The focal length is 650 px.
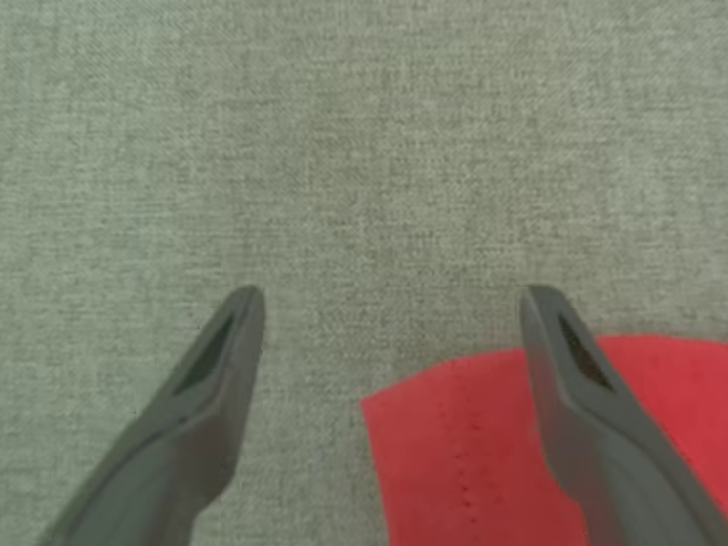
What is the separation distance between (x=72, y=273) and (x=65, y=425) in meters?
0.027

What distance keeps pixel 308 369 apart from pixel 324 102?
0.048 meters

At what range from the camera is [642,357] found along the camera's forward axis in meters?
0.104

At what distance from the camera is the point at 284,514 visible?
0.109 m

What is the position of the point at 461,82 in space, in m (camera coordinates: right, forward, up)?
(0.017, 0.114, 0.034)

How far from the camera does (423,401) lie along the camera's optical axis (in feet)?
0.353

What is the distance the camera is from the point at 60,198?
121 millimetres

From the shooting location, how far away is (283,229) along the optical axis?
0.114 meters

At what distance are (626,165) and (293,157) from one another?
5.8 cm

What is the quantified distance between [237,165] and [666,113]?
0.250 ft

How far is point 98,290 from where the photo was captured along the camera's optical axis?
4.63 inches

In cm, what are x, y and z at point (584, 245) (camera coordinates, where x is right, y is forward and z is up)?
(3.7, 10.7, 0.5)

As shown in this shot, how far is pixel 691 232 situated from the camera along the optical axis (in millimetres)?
105

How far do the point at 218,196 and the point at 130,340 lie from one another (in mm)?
30

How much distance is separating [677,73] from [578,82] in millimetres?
17

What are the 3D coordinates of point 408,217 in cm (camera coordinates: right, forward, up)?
(0.8, 11.1, 1.0)

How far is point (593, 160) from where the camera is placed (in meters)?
0.109

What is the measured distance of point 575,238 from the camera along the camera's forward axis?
4.23 inches
